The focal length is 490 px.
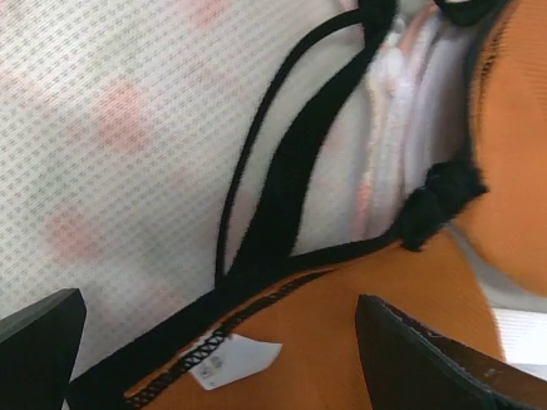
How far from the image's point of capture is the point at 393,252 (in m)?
0.17

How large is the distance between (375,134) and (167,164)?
0.08 meters

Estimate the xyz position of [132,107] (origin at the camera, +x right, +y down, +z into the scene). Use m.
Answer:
(-0.048, -0.033, 0.167)

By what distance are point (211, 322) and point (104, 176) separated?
6.2 cm

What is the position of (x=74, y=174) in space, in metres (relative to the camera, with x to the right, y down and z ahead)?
(-0.066, -0.010, 0.161)

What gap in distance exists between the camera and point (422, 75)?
188mm

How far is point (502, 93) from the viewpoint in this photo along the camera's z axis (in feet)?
0.55

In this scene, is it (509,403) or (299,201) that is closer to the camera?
(509,403)

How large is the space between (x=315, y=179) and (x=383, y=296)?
0.168 ft

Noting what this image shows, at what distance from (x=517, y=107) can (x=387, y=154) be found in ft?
0.15

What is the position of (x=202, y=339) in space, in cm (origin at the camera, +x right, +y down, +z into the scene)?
(-2.2, 4.2, 15.1)

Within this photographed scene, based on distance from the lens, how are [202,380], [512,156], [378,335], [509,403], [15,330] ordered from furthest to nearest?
[512,156], [202,380], [378,335], [15,330], [509,403]

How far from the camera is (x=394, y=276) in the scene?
0.549ft

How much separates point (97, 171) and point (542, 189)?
0.515 ft

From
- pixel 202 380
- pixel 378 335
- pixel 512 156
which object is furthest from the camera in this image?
pixel 512 156

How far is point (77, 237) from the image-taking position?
16.1cm

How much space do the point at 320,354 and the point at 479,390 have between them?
87 millimetres

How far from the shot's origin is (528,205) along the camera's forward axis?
0.585 ft

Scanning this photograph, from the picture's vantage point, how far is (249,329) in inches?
6.14

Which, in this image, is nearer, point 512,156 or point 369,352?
point 369,352

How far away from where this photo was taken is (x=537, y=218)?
180 millimetres

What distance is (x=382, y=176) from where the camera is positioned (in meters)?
0.19

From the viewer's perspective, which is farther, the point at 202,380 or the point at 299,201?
the point at 299,201
